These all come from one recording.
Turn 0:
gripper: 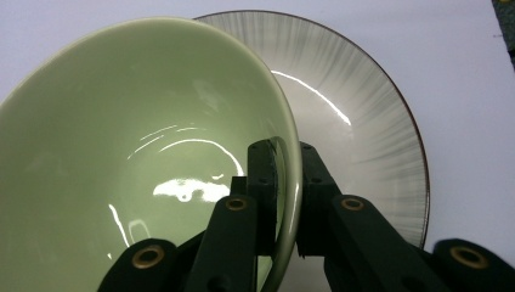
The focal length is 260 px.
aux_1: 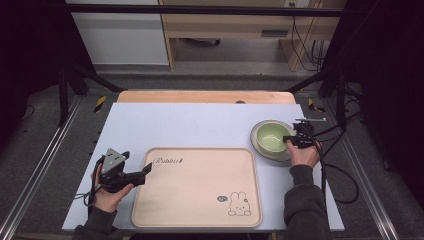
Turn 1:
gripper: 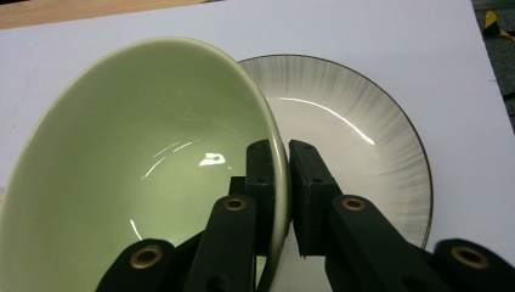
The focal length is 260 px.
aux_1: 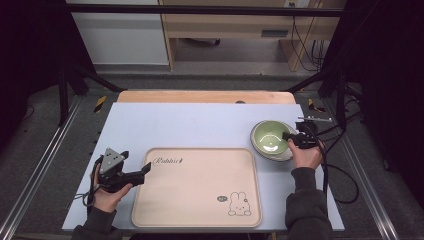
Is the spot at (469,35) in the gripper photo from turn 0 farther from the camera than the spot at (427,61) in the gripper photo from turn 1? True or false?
false
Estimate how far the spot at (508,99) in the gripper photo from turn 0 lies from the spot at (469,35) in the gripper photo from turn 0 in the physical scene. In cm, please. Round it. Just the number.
4
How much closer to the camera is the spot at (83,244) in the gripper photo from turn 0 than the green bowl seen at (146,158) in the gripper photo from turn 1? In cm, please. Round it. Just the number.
6
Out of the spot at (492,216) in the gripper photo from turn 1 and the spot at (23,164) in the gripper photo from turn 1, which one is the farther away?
spot at (492,216) in the gripper photo from turn 1
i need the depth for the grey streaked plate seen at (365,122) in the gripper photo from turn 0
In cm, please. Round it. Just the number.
13
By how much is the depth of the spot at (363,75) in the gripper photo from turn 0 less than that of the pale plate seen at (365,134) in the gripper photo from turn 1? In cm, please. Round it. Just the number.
4
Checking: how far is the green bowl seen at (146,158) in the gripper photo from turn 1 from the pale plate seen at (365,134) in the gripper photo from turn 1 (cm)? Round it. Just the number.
14
